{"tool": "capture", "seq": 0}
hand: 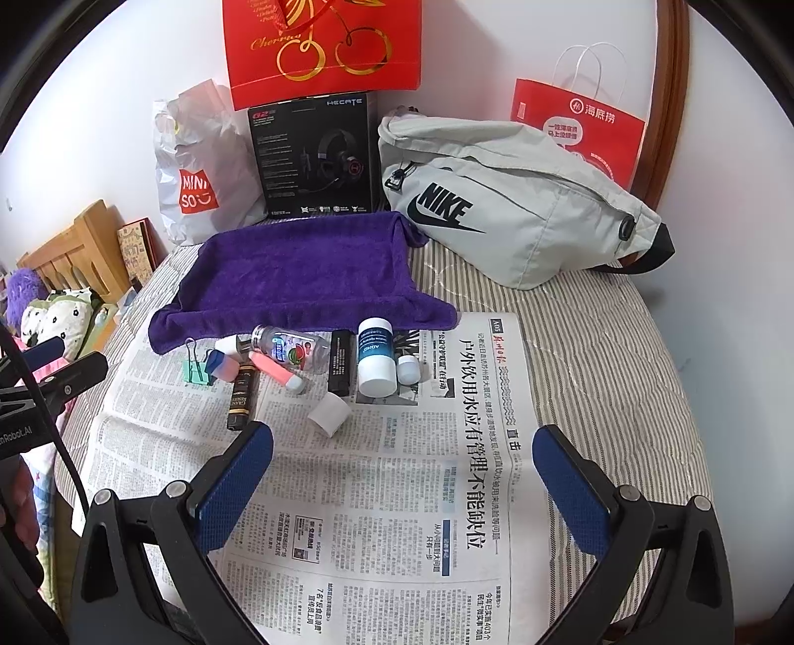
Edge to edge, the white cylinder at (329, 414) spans 2.7 cm.
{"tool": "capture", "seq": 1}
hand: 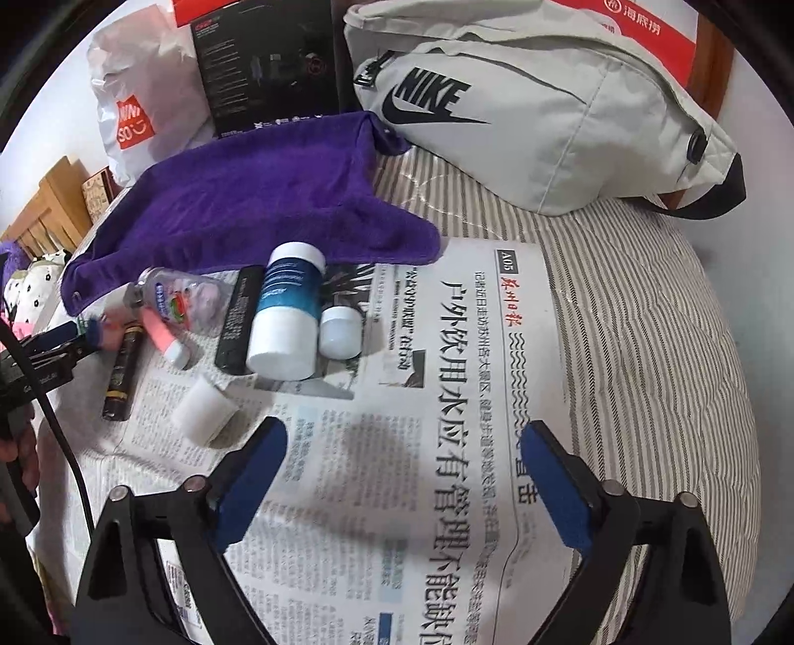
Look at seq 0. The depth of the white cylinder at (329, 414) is 25.4 cm.
